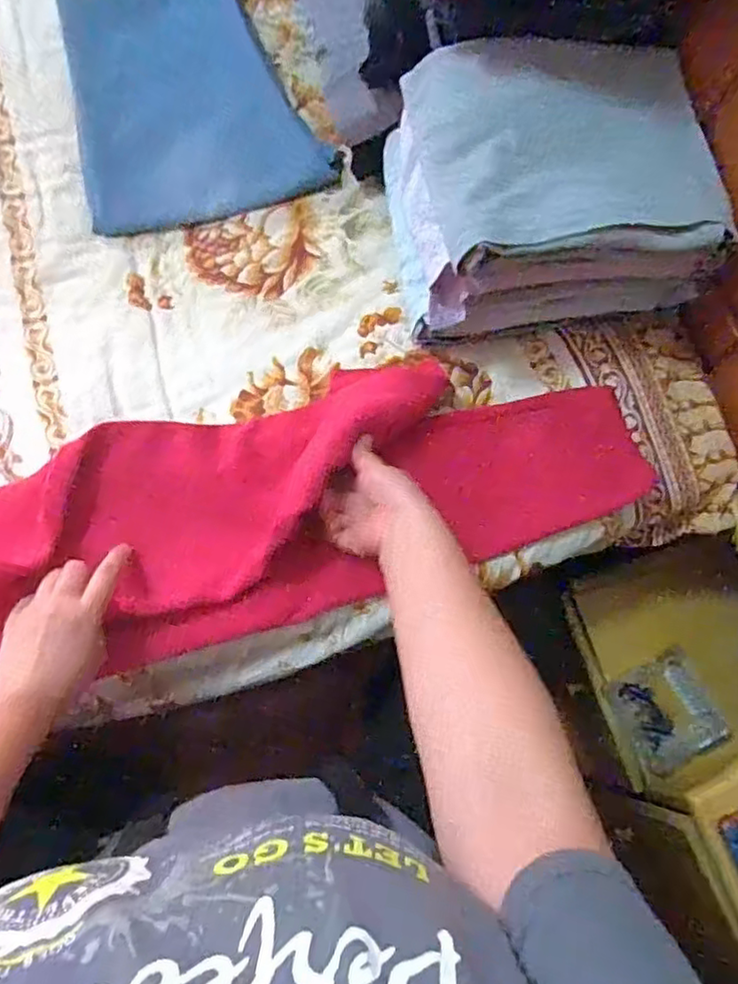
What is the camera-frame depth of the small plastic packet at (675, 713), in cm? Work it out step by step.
Edges: (636, 667), (691, 761)
Actual span across the line of sight ~ 12.1 cm
Apparent span = sqrt((691 - 636)**2 + (761 - 667)**2) = 109 px
Focal length ~ 640 px
Depth = focal length * actual span / apparent span = 640 * 12.1 / 109 = 71.0 cm
